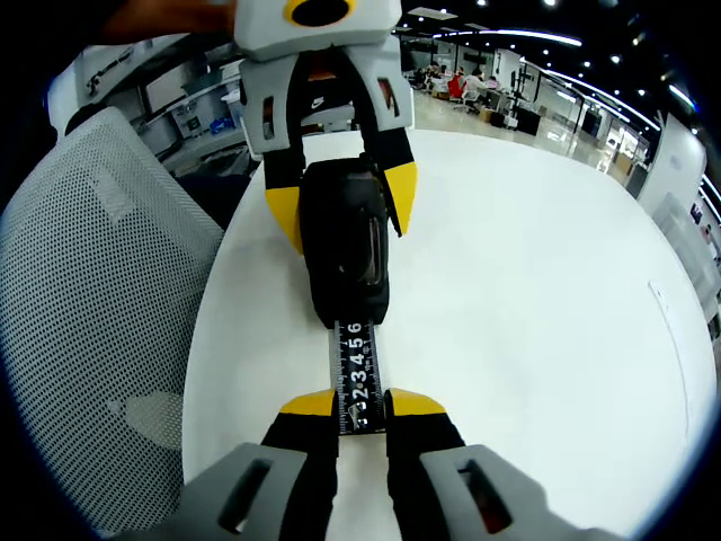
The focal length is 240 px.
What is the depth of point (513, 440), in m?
0.098
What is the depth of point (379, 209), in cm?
11.3
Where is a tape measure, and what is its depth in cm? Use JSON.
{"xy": [358, 388], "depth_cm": 11.8}
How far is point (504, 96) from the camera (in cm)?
295.8
